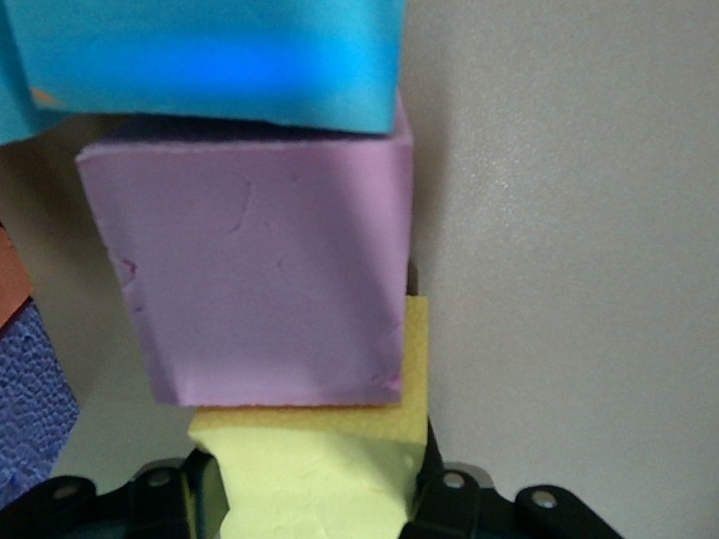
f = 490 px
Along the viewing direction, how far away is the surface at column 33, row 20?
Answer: 7.4 centimetres.
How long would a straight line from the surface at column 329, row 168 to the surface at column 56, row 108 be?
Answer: 4.7 centimetres.
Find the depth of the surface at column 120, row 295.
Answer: 17.1 centimetres.
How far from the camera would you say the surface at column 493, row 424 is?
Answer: 20.4 centimetres.
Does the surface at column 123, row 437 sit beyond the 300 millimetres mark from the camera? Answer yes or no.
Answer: No.
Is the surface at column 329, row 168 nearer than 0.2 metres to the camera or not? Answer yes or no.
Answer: Yes.
